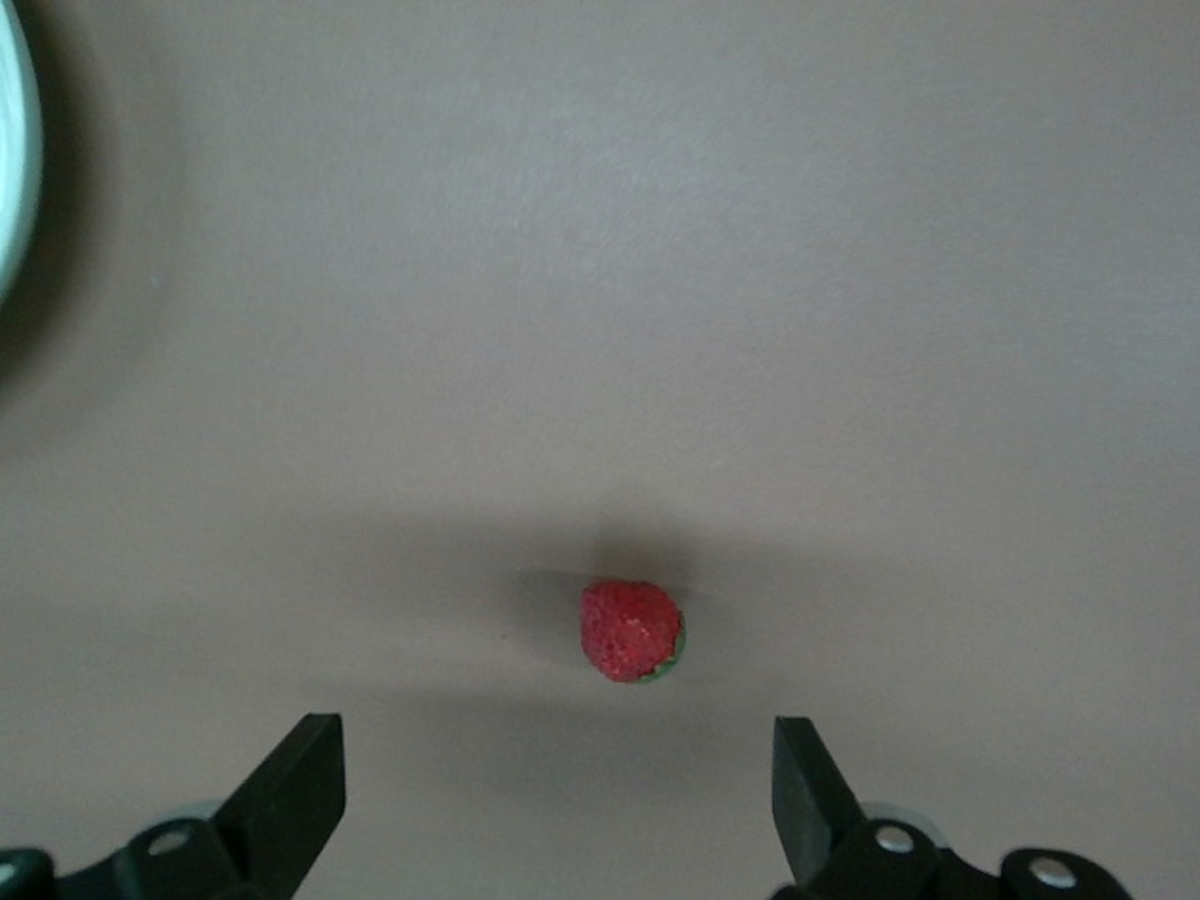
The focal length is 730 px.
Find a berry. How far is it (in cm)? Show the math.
Pixel: (630, 629)
Opposite edges: (580, 631), (685, 631)
Apparent size = 685 - 580 = 105 px
Actual size ≈ 3.2 cm
Distance from the camera = focal length · actual size / apparent size = 730 · 3.2 / 105 = 22.2 cm
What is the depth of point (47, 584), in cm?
24.2
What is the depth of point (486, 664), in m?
0.24
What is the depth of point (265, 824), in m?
0.12
